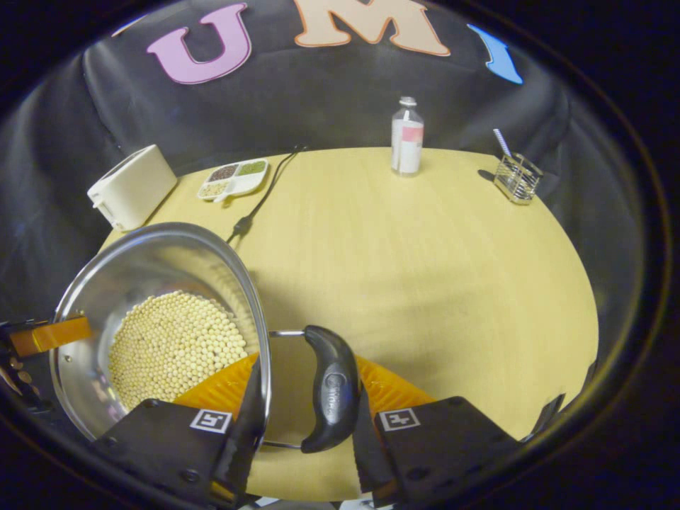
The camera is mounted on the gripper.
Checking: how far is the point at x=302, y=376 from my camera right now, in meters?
About 0.210 meters from the camera.

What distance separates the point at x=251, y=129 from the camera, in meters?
Looks like 0.484 meters.

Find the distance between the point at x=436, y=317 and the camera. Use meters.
Looks like 0.255 meters.

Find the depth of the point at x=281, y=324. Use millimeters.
It's 259 millimeters away.

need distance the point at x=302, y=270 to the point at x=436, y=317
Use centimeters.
Around 19.3 centimeters.

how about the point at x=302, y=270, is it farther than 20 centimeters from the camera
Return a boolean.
True

